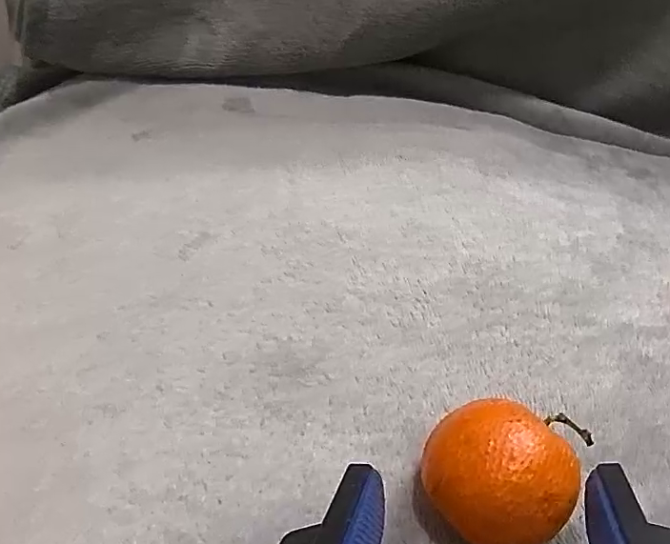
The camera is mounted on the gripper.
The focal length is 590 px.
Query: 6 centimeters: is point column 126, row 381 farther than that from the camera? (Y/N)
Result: Y
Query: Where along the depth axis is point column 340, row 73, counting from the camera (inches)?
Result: 10.7 inches
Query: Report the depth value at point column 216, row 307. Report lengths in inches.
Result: 6.8 inches
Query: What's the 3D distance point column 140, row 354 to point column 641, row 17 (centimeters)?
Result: 25.9 centimeters
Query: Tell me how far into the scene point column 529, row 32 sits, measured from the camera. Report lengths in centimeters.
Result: 25.1 centimeters
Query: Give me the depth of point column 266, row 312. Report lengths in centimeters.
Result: 17.1 centimeters
